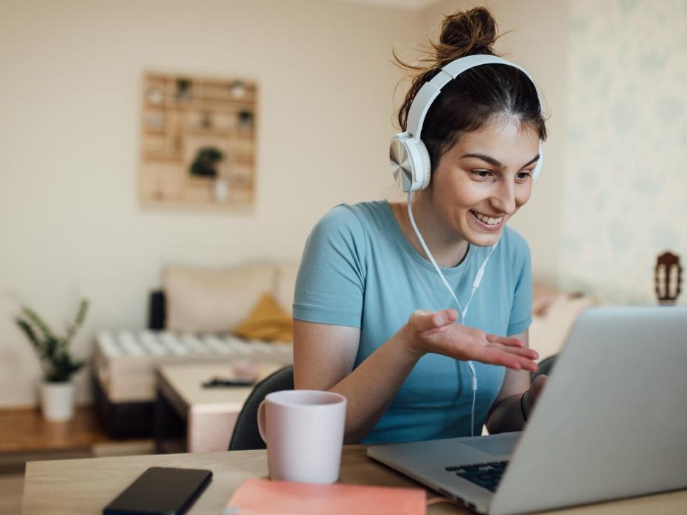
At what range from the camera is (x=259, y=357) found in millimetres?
4032

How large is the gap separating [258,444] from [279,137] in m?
4.00

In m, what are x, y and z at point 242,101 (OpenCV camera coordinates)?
(-0.63, -0.97, 4.94)

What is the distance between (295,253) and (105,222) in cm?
118

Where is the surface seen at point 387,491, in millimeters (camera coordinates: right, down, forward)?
(41, 221, 753)

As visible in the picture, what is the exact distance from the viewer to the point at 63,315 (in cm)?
462

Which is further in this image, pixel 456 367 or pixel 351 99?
pixel 351 99

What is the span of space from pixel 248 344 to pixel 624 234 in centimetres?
205

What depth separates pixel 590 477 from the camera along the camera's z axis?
0.74 metres

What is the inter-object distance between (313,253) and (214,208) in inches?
150

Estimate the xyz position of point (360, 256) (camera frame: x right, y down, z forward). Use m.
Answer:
(0.03, 0.00, 1.21)

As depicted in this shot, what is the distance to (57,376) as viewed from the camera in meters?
4.30

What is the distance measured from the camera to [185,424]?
11.5 ft

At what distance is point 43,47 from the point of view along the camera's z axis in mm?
4532

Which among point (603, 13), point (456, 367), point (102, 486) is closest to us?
point (102, 486)

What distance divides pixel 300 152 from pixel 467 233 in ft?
13.2

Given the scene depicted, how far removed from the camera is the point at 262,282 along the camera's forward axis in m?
4.74

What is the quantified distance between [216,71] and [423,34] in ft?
4.55

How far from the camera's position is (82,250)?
4.65 m

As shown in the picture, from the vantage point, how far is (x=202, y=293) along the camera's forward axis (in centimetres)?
461

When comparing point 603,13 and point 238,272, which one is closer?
point 603,13

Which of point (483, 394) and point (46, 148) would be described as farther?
point (46, 148)

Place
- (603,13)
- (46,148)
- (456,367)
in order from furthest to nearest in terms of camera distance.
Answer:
(46,148), (603,13), (456,367)
